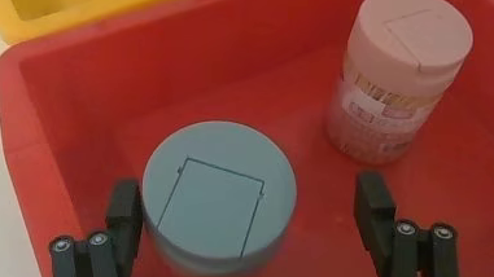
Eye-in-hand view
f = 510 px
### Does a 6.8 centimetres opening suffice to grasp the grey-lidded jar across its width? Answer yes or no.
yes

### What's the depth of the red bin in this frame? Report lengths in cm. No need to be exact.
around 23 centimetres

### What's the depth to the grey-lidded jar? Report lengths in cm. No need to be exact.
around 17 centimetres

